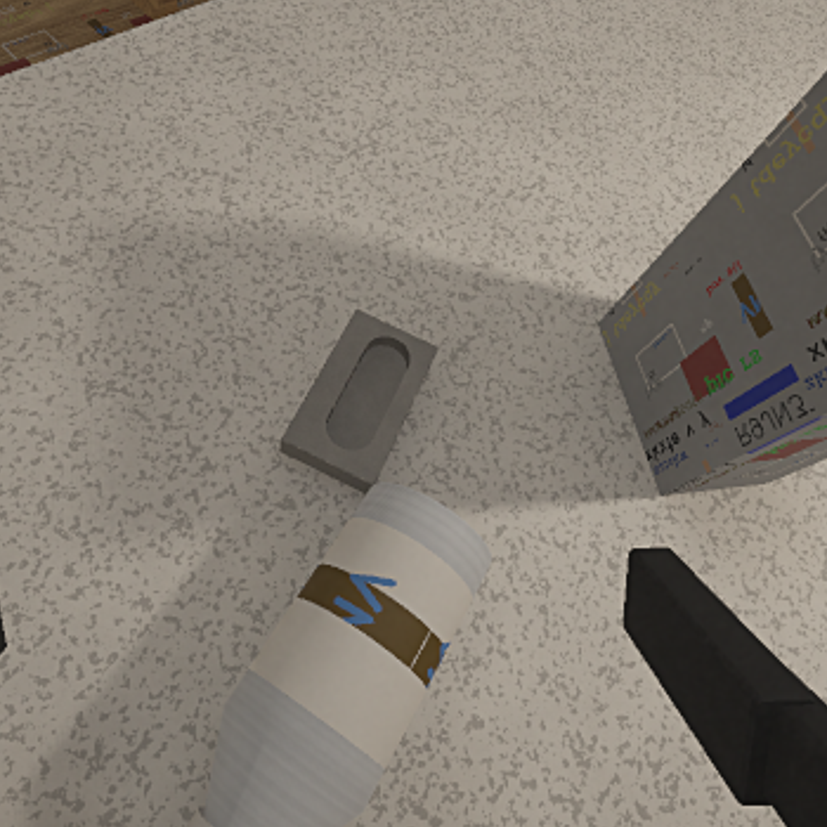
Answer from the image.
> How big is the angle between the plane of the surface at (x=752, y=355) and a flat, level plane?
90 deg.
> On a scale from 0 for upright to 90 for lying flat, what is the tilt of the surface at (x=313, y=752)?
85 deg.
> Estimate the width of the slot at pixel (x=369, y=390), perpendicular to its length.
20mm.
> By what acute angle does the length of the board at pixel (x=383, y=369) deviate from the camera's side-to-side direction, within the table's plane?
68 deg.
